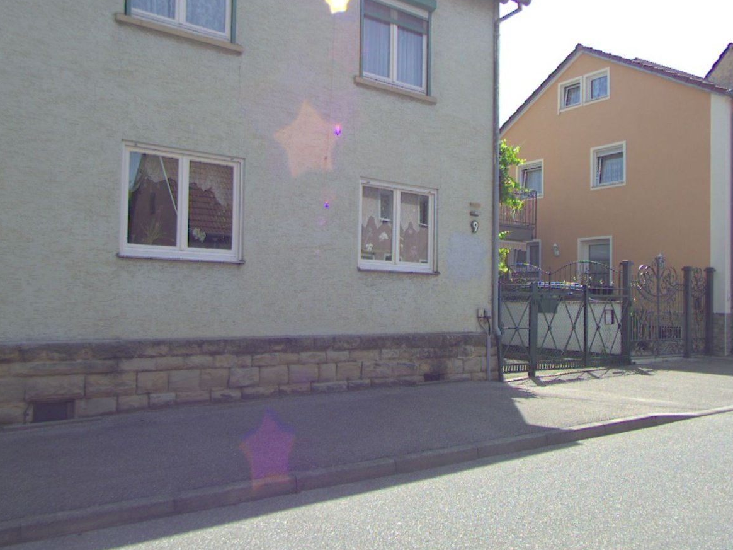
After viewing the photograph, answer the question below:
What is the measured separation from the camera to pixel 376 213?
32.5ft

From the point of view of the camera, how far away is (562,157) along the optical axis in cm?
1945

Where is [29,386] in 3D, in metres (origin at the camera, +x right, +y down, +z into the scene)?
(-3.61, 1.15, 6.34)

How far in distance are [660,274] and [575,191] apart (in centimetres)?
351

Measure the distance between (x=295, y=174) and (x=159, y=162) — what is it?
1.84 m

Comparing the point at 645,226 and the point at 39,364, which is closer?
the point at 39,364

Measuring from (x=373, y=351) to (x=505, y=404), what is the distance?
213cm

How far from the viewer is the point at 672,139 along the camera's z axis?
16848 mm

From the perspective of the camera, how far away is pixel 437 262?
10247 millimetres

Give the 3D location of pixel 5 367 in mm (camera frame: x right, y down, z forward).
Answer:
(-3787, 934, 6210)

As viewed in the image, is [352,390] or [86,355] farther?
[352,390]

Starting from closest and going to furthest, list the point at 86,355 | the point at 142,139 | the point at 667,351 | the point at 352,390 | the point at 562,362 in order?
the point at 86,355
the point at 142,139
the point at 352,390
the point at 562,362
the point at 667,351

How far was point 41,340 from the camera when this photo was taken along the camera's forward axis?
21.2 feet

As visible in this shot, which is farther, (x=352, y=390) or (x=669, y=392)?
(x=669, y=392)

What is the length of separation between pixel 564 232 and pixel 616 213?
167cm

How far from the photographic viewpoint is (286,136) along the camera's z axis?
8.52 metres

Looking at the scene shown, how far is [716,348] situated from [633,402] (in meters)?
8.89

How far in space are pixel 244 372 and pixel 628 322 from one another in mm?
12296

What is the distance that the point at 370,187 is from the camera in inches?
380

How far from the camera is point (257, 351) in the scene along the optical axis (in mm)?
8094

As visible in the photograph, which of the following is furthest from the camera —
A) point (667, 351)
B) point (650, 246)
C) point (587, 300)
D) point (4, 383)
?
point (650, 246)

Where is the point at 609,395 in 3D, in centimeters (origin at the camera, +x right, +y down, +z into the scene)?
(353, 169, 940)

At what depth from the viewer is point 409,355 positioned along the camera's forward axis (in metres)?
9.74
